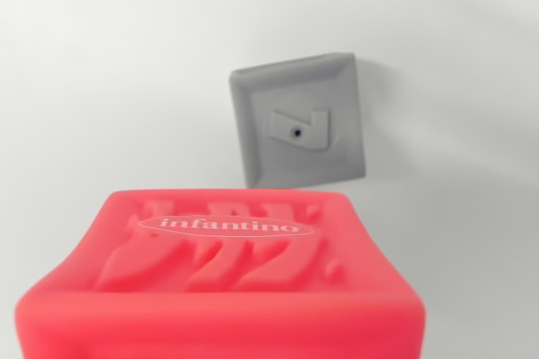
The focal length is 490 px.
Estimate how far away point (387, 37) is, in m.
0.252
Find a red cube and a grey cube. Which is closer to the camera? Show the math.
Red cube: pixel (290, 352), depth ~ 7.0 cm
Grey cube: pixel (297, 108), depth ~ 21.7 cm
Depths: 7.0 < 21.7
Answer: red cube
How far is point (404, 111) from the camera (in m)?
0.262
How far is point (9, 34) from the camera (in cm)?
25.5
